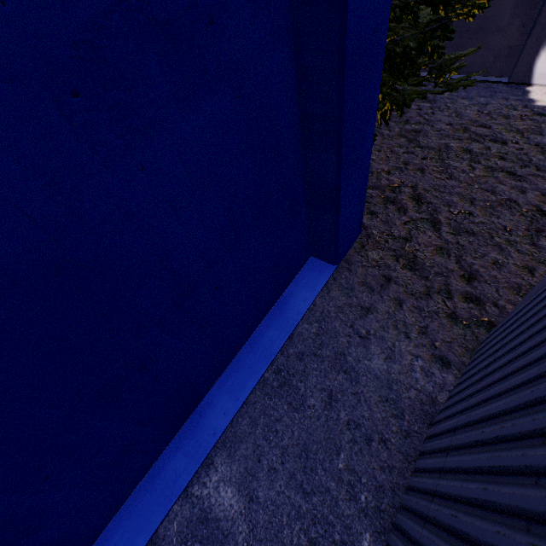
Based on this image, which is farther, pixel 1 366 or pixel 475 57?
pixel 475 57

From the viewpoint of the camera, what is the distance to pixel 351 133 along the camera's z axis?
3.04m

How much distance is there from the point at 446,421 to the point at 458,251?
2910 millimetres

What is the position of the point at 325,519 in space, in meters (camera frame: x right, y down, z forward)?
(0.56, 2.64, 2.92)

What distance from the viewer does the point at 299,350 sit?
4027mm

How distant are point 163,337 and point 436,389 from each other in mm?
3332

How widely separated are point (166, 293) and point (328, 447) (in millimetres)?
2636

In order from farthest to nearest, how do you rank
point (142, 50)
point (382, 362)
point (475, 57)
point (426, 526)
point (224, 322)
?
point (475, 57) > point (382, 362) > point (224, 322) > point (426, 526) > point (142, 50)

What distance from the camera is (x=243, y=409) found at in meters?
3.69

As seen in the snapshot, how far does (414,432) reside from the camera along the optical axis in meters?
3.22

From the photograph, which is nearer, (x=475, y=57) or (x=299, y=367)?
(x=299, y=367)

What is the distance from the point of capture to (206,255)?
267 centimetres

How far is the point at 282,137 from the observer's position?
2896 mm

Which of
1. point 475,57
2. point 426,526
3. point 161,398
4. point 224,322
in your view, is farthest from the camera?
point 475,57

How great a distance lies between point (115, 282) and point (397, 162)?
20.5 ft

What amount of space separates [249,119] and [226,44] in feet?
1.82

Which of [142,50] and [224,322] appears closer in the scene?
[142,50]

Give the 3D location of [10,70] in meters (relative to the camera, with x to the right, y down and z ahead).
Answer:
(-1.14, -0.88, 1.19)

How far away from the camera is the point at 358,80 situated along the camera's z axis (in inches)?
106

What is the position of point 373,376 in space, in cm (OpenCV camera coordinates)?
(134, 139, 365)

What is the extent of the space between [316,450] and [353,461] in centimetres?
44

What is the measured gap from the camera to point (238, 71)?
2121 mm

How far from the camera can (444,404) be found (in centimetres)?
326
